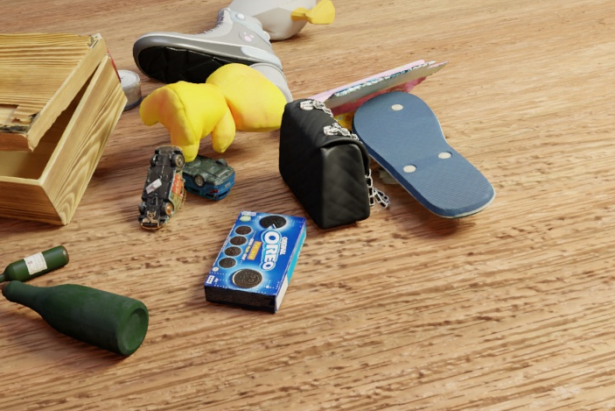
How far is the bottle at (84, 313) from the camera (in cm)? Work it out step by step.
Opposite edges: (3, 286), (145, 335)
Real size across the line of sight ≈ 15.7 cm
Apparent size = √((145 − 3)² + (335 − 286)²) = 150 px
Focal length ≈ 800 px
Depth = focal length × real size / apparent size = 800 × 15.7 / 150 = 83.7 cm
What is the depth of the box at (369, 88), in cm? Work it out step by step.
Opposite edges: (324, 105), (445, 65)
Real size across the line of sight ≈ 18.6 cm
Apparent size = √((445 − 324)² + (105 − 65)²) = 127 px
Depth = focal length × real size / apparent size = 800 × 18.6 / 127 = 117.2 cm
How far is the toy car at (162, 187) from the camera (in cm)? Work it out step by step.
Opposite edges: (174, 146), (155, 229)
Real size across the line of sight ≈ 10.9 cm
Apparent size = √((174 − 155)² + (229 − 146)²) = 85 px
Depth = focal length × real size / apparent size = 800 × 10.9 / 85 = 102.6 cm
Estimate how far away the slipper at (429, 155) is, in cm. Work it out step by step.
Opposite edges: (373, 98), (467, 216)
Real size across the line of sight ≈ 19.6 cm
Apparent size = √((467 − 373)² + (216 − 98)²) = 151 px
Depth = focal length × real size / apparent size = 800 × 19.6 / 151 = 103.8 cm
